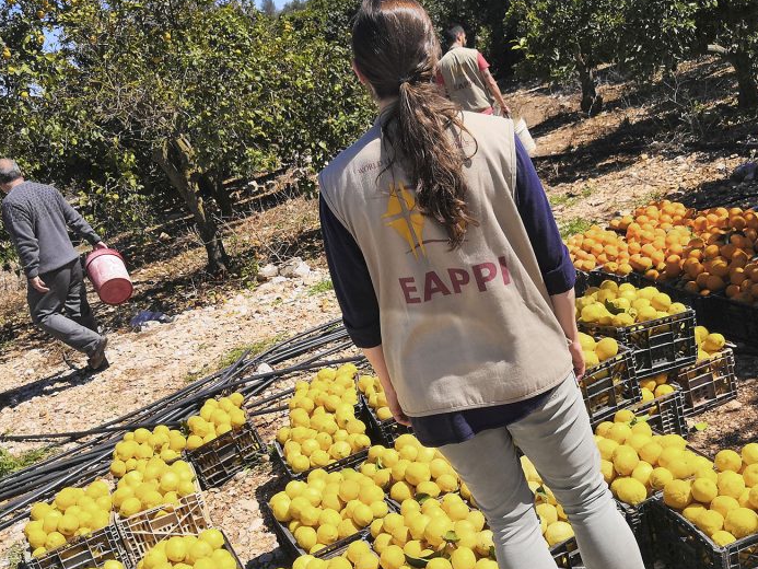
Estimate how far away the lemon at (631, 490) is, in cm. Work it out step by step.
Edges: (610, 489), (647, 489)
Physical size ≈ 16.8 cm
Size in pixels = 647 − 610 = 37 px
Focal length ≈ 780 px
Distance = focal length × physical size ÷ size in pixels = 780 × 16.8 ÷ 37 = 354.2 cm
